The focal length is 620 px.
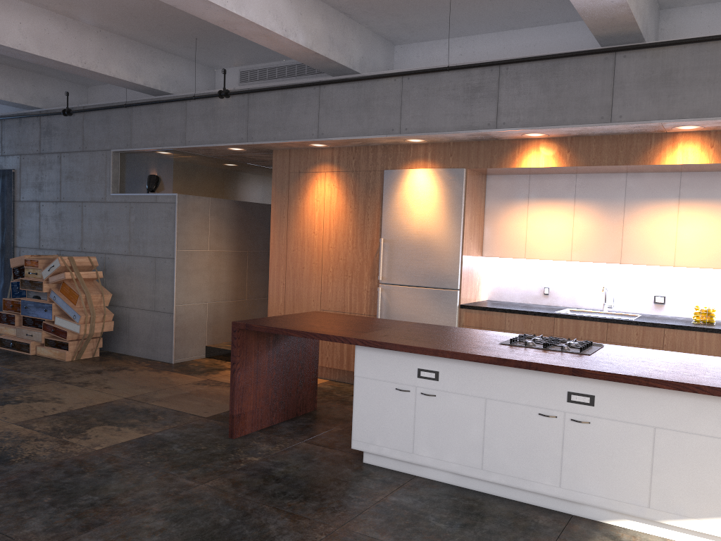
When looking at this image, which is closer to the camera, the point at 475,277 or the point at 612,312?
the point at 612,312

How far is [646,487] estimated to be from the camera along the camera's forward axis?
3640 mm

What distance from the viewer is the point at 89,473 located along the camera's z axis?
4.25 m

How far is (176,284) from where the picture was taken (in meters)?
7.87

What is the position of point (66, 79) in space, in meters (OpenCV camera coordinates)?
(-5.02, -3.20, 9.77)

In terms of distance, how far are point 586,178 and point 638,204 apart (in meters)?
0.57

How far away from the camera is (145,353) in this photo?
8.17 metres

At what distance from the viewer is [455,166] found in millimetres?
6435

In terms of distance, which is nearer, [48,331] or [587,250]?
[587,250]

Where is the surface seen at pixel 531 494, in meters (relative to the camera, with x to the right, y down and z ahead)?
(0.94, 1.37, 4.04)

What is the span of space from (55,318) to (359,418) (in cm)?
520

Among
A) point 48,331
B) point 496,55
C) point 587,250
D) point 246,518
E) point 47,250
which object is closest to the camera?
point 246,518

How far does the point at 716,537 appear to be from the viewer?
3519mm

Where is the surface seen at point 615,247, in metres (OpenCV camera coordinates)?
(2.27, -0.36, 6.21)

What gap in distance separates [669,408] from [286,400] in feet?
10.8

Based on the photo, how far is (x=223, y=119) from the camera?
7336 mm

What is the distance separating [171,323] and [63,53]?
3318 mm

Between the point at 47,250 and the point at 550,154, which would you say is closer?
the point at 550,154

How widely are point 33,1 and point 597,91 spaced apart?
18.7ft

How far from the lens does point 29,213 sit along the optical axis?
9.33 m

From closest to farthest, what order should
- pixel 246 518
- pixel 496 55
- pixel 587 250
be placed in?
1. pixel 246 518
2. pixel 587 250
3. pixel 496 55

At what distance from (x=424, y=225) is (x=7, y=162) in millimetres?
7022

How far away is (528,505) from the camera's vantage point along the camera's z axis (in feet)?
13.2
